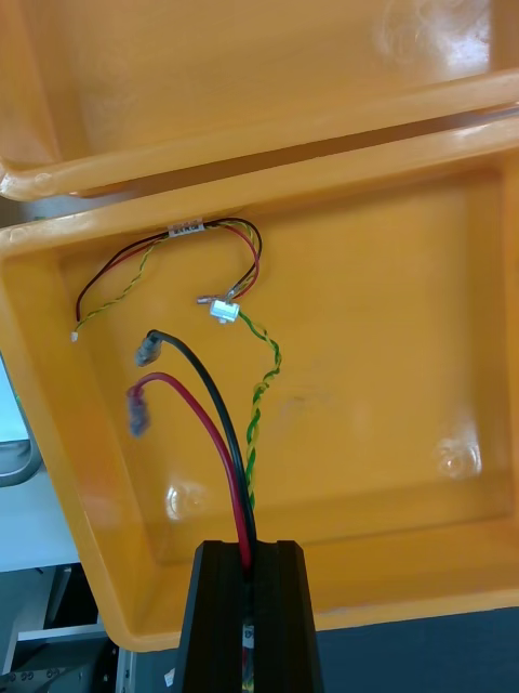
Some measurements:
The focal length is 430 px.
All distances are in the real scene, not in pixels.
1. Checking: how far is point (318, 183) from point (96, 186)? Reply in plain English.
4.5in
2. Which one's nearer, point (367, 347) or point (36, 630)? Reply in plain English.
Going with point (367, 347).
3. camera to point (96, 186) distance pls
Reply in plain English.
It's 8.6in away.
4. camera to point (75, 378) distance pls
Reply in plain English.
Somewhere near 11.5in.
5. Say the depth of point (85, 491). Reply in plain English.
That's 11.0in.
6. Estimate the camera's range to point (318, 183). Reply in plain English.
8.5in or so.
